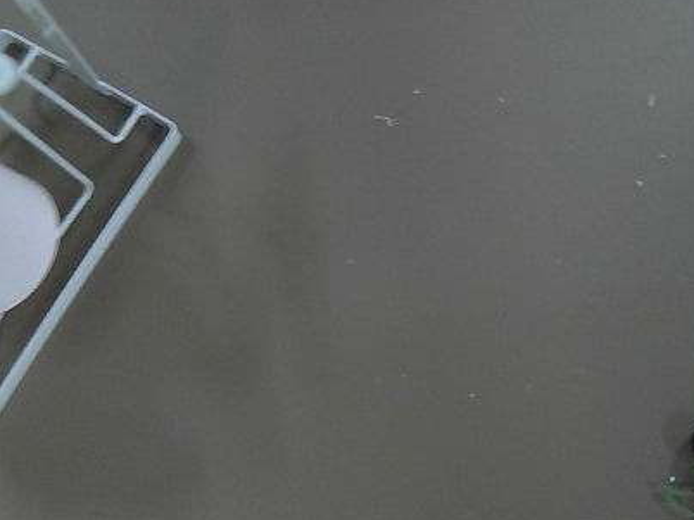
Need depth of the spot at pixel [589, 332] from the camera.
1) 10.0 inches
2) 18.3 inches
2
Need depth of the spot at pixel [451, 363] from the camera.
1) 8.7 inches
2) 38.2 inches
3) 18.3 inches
3
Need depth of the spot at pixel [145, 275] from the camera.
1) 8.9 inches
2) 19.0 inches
2
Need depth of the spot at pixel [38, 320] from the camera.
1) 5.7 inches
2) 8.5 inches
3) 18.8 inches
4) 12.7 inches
3
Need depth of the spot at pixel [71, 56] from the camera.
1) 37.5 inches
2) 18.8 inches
2
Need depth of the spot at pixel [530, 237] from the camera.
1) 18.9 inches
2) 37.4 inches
1
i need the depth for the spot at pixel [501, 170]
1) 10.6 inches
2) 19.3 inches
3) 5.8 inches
2
